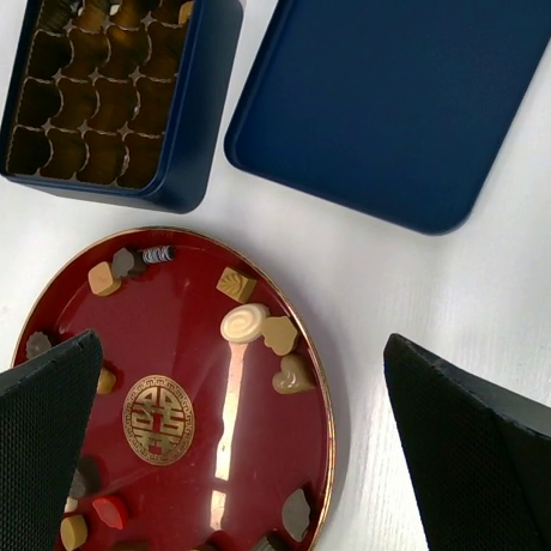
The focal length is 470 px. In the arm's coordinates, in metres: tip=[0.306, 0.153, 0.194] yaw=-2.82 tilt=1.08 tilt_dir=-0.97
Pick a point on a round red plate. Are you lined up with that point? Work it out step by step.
Round red plate: at (262, 442)
Spot straight below the gripper: (369, 348)
Offset right in the picture ≈ -0.076 m
Offset up in the picture ≈ -0.066 m
Picture right, in the arm's axes = (cos(yaw), sin(yaw)) = (cos(-2.82), sin(-2.82)) = (-0.949, -0.316)
Picture up, in the arm's axes = (-sin(yaw), cos(yaw)) = (0.316, -0.949)
Move = offset right × picture right + offset up × picture up = -0.076 × (-0.949, -0.316) + (-0.066) × (0.316, -0.949) = (0.051, 0.087) m
Target = tip + move = (0.306, 0.153) + (0.051, 0.087) = (0.357, 0.240) m
Length of the move = √(0.051² + 0.087²) = 0.101 m
Lined up (within 0.02 m)? 0.101 ≥ 0.02, so no
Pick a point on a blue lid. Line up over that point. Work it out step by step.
Blue lid: at (376, 108)
Spot straight below the gripper: (369, 348)
Offset right in the picture ≈ 0.011 m
Offset up in the picture ≈ 0.163 m
Picture right, in the arm's axes = (cos(yaw), sin(yaw)) = (cos(-2.82), sin(-2.82)) = (-0.949, -0.316)
Picture up, in the arm's axes = (-sin(yaw), cos(yaw)) = (0.316, -0.949)
Move = offset right × picture right + offset up × picture up = 0.011 × (-0.949, -0.316) + 0.163 × (0.316, -0.949) = (0.041, -0.158) m
Target = tip + move = (0.306, 0.153) + (0.041, -0.158) = (0.347, -0.005) m
Length of the move = √(0.041² + (-0.158)²) = 0.163 m
Already lined up (within 0.02 m)? 0.163 ≥ 0.02, so no
